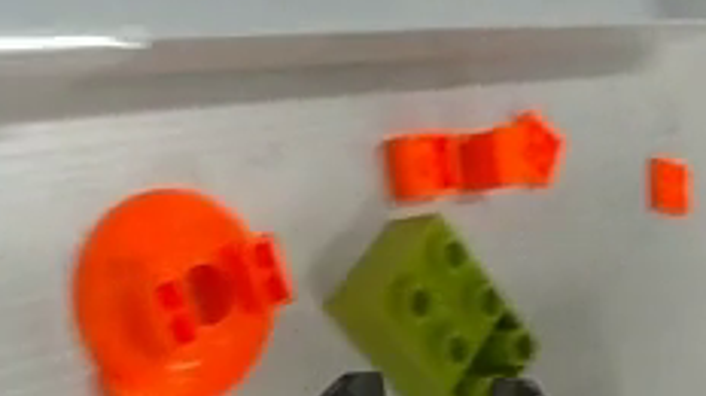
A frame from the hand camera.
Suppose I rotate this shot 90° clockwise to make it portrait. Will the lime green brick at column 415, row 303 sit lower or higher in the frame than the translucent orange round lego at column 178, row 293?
Lower.
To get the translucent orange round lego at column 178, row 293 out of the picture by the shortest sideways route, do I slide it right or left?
Left.
